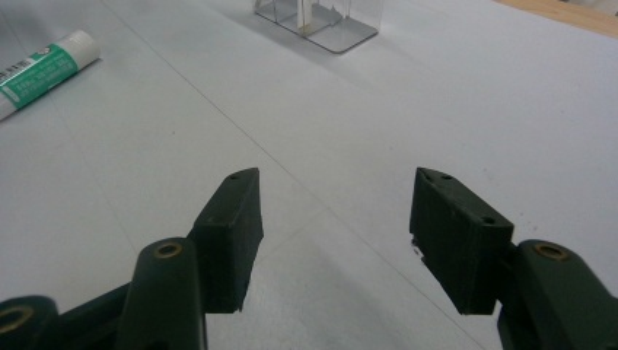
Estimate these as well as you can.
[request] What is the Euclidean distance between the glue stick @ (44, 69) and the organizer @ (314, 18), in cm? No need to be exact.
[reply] 22
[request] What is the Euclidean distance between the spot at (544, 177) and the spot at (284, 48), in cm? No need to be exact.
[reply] 22
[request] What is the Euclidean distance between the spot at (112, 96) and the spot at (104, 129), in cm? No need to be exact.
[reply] 4
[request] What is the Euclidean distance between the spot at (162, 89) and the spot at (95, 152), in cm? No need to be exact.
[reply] 7
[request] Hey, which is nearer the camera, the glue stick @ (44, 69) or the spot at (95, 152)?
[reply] spot at (95, 152)
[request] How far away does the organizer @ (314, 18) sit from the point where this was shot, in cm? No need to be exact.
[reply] 27
